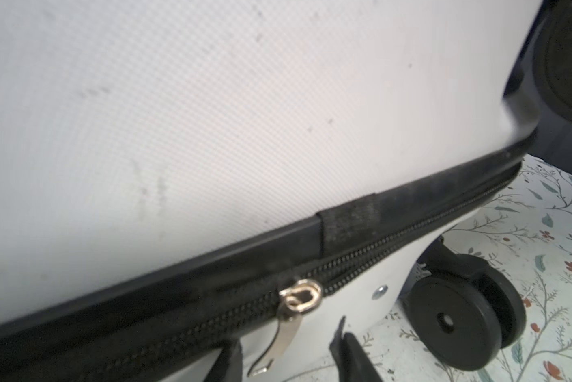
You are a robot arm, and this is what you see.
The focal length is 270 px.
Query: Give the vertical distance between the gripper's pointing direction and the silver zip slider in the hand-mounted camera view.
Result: 26 mm up
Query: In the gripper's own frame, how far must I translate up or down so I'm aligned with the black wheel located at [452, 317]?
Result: 57 mm down
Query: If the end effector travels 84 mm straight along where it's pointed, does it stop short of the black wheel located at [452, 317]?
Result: No
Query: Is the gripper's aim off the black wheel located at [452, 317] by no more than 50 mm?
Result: No
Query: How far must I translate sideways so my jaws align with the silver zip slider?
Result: 4 mm right
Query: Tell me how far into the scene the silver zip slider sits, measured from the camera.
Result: 81 mm
